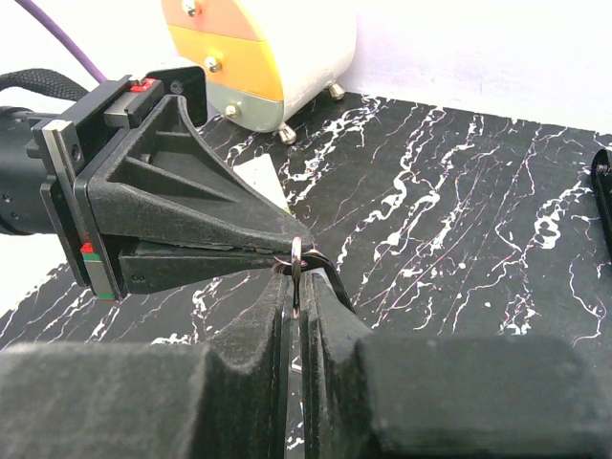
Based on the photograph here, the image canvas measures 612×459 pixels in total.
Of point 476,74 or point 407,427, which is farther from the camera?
point 476,74

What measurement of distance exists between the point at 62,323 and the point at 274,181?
1.072 feet

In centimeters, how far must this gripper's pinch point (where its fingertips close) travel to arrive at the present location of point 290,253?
0.9

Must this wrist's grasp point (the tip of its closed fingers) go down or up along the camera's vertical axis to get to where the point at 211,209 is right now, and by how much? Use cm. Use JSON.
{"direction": "up", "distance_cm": 2.6}

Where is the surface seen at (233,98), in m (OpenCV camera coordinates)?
(-0.110, -0.204, 0.566)

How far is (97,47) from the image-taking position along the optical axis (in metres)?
0.522

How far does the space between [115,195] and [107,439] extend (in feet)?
0.391

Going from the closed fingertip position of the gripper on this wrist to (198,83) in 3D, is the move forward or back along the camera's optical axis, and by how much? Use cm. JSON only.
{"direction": "forward", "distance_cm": 9.7}

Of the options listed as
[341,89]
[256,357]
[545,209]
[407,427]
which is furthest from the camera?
[341,89]

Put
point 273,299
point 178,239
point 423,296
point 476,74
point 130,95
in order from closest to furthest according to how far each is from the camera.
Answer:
point 273,299 → point 178,239 → point 130,95 → point 423,296 → point 476,74

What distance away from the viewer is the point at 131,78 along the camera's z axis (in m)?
0.188

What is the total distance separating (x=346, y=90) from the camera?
2.123ft

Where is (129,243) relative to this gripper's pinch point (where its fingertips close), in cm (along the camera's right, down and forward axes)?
(-6.5, -1.3, 0.4)

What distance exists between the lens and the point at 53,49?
0.486 metres

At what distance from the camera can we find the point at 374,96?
621 millimetres

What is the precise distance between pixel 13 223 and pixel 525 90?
55.8 centimetres

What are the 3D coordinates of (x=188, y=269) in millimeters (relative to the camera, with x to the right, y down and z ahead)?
(-48, 15, 153)

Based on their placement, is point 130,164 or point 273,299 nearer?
point 273,299

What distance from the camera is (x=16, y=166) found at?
0.498ft

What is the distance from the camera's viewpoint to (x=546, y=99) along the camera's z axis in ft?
1.580

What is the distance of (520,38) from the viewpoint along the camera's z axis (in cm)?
44.7

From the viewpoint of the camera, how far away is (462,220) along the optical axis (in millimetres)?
429

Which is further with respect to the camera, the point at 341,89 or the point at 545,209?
the point at 341,89

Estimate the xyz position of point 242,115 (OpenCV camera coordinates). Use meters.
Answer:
(-0.100, -0.184, 0.586)

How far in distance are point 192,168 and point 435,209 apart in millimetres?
342

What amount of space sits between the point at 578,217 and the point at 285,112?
14.75 inches

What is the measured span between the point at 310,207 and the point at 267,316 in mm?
403
